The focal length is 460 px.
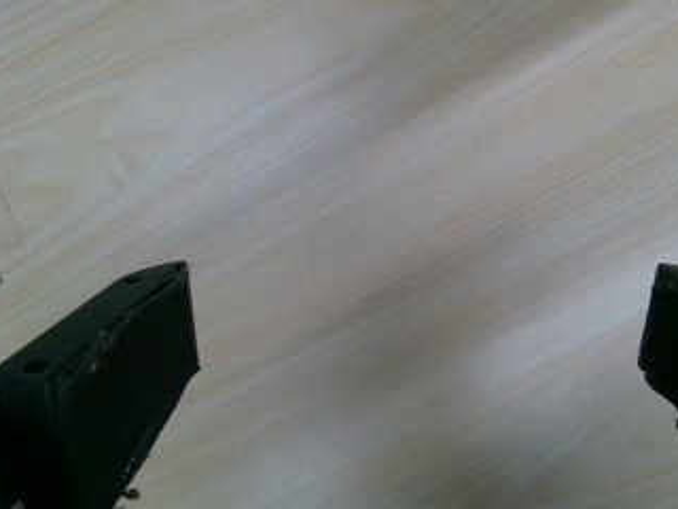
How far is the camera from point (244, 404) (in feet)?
0.526

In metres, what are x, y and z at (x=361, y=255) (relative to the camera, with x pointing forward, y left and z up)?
(0.157, -0.008, 0.000)

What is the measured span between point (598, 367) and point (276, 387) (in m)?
0.108

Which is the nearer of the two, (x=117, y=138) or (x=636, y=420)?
(x=636, y=420)

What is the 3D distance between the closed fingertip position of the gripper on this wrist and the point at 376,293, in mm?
44

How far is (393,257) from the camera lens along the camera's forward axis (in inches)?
6.13

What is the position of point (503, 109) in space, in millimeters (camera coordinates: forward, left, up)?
(153, -56, 50)

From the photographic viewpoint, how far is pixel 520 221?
150 millimetres

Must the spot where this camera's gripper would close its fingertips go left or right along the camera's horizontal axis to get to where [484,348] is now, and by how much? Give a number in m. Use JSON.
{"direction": "right", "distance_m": 0.030}

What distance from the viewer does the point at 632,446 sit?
0.142 meters

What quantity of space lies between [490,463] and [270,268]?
99mm

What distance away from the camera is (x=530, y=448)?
5.76 inches

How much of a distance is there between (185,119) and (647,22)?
0.163m

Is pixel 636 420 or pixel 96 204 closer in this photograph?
pixel 636 420

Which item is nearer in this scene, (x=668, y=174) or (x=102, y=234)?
(x=668, y=174)

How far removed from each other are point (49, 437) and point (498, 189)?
136 millimetres

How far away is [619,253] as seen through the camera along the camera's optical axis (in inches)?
5.72

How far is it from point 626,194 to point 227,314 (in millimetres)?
141

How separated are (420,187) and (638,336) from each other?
0.286 ft

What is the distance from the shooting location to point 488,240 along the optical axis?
15.1 cm

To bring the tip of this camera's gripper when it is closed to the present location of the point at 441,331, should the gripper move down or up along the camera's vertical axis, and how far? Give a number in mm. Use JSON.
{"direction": "down", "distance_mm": 18}

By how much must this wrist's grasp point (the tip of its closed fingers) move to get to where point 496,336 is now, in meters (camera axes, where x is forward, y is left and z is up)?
(0.037, -0.034, -0.020)

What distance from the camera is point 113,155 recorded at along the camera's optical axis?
0.171 m

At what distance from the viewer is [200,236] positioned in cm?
16.5

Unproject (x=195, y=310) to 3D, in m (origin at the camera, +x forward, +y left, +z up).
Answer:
(0.164, 0.049, -0.020)
